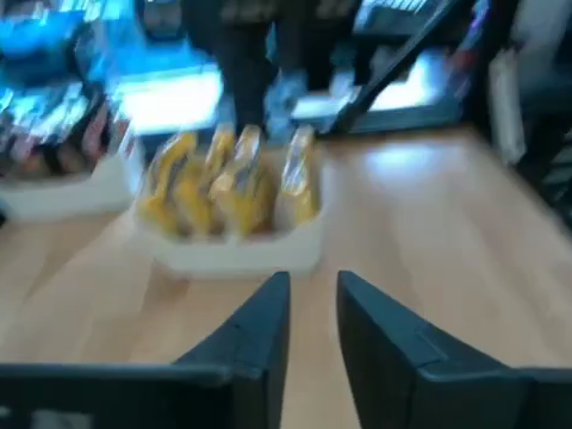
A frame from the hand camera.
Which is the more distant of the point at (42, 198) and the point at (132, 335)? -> point at (42, 198)
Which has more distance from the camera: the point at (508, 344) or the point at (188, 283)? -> point at (188, 283)
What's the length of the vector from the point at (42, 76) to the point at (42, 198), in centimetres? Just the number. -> 233.3
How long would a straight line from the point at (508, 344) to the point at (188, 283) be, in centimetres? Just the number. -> 31.2
